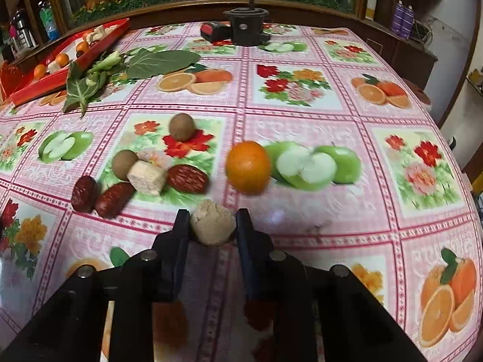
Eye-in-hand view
Picture this frame reflected across its vertical center line. On which side of the orange at (x=247, y=164), left or right, does the wrinkled red date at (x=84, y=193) land?
right
For a vector drawn from the wrinkled red date to the orange at (x=247, y=164) in image coordinates, does its horizontal component point right or left?
right
